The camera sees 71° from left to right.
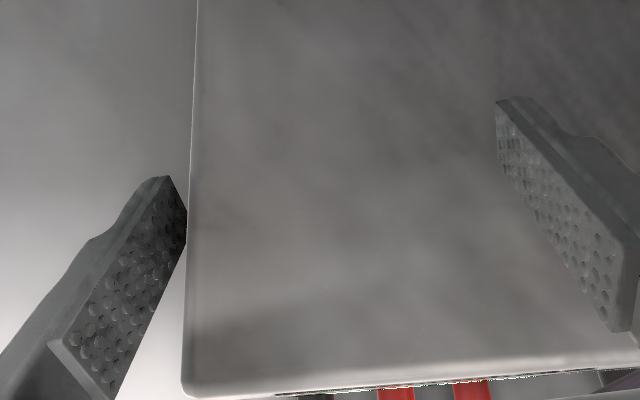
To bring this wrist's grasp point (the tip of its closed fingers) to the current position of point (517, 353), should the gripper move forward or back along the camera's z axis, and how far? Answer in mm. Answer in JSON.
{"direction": "back", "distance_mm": 19}

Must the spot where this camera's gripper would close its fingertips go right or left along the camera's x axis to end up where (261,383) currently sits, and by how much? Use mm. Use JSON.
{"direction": "left", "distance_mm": 19}

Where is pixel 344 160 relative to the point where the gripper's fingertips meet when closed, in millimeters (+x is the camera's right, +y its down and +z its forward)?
(5, -3, 0)

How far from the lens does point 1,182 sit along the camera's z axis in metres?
0.218

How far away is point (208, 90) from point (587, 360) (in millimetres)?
144

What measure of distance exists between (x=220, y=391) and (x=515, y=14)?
0.181 metres

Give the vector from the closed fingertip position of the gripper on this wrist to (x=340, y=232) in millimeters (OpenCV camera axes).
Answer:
(3, 20, -11)

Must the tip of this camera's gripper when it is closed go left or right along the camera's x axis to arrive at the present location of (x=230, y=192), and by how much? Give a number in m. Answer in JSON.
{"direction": "left", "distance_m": 0.031}

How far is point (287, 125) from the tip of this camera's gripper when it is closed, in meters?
0.021

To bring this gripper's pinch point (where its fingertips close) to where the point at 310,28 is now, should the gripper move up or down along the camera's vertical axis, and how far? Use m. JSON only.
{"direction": "up", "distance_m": 0.054}

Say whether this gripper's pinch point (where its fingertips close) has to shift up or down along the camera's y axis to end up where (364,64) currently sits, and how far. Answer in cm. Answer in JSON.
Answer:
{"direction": "up", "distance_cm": 4.0}

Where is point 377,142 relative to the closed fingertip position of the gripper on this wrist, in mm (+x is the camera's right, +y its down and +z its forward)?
(16, -9, 4)

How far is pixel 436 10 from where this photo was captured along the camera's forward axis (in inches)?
7.13

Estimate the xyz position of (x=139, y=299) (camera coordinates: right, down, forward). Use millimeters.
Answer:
(-48, 26, 117)

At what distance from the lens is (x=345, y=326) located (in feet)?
0.405

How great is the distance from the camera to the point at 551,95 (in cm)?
17.1

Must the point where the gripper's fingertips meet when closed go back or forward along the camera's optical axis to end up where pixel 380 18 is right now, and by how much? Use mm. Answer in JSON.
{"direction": "forward", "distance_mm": 29}

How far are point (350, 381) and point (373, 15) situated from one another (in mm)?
134

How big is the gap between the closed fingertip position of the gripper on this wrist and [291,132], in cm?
1.8

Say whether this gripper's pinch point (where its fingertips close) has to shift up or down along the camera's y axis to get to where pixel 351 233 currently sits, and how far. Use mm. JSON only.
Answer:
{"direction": "down", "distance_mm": 20}
